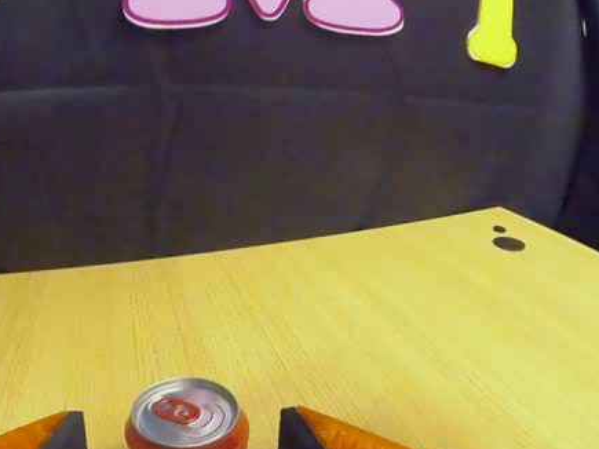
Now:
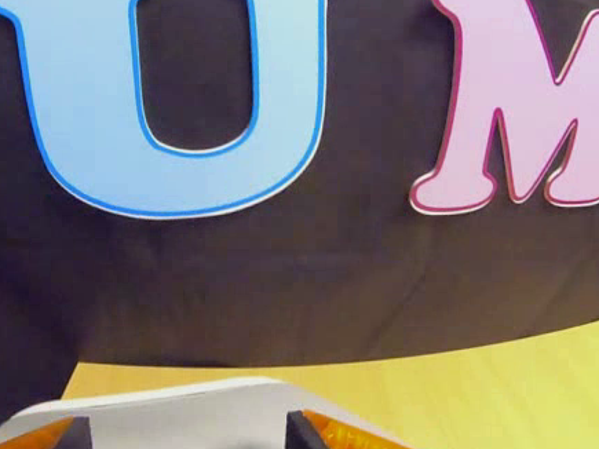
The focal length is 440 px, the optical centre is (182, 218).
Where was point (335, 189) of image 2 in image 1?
[49, 19]
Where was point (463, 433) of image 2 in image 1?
[287, 318]
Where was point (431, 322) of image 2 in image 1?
[216, 191]
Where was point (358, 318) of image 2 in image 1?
[116, 183]
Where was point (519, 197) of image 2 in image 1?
[268, 14]
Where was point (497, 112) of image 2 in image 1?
out of view
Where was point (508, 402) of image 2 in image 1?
[351, 285]
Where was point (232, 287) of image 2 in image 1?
out of view
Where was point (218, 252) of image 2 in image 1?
out of view
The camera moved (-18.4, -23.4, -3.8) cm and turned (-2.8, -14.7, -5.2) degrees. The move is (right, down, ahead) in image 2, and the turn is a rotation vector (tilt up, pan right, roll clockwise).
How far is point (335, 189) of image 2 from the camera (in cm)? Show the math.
Same point in image 1: (49, 19)
Lens distortion: too large to triangulate
Estimated depth ≈ 44.6 cm
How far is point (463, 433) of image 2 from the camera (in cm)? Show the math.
Same point in image 1: (287, 318)
Lens distortion: too large to triangulate
Estimated depth ≈ 47.2 cm
